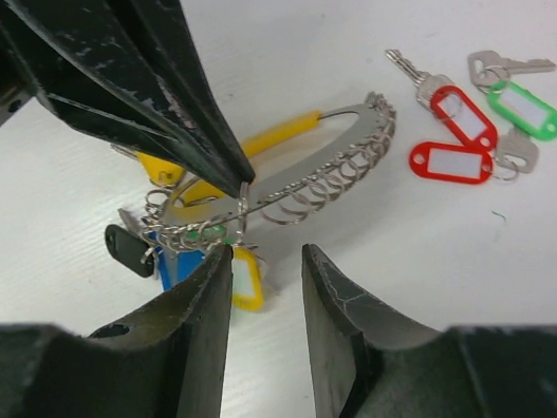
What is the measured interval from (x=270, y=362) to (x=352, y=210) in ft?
0.322

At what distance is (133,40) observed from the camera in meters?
0.119

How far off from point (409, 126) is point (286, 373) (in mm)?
162

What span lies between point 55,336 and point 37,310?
0.805 feet

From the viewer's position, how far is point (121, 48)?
0.372ft

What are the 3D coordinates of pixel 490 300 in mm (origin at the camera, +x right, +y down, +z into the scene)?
(119, 51, 231)

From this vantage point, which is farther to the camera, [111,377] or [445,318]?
[445,318]

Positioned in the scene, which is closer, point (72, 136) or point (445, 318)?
point (445, 318)

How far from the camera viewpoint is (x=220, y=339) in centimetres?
11.1

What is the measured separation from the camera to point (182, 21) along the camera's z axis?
12.5cm

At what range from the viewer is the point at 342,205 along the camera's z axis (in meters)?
0.244

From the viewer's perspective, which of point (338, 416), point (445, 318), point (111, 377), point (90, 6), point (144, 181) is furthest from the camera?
point (144, 181)

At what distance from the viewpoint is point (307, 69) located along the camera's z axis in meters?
0.261

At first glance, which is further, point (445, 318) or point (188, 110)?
point (445, 318)

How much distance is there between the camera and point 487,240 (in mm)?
237

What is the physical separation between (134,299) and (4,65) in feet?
0.466

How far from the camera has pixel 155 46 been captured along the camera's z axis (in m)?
0.121

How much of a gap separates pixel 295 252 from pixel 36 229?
0.521 ft

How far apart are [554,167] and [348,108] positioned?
126 mm

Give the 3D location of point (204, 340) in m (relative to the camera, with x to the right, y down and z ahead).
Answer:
(-0.015, 0.027, 0.084)

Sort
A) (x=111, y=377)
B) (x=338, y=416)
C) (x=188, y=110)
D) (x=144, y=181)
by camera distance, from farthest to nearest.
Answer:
1. (x=144, y=181)
2. (x=188, y=110)
3. (x=338, y=416)
4. (x=111, y=377)

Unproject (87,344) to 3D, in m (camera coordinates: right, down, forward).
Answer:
(-0.018, 0.012, 0.038)

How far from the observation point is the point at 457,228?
0.239 meters
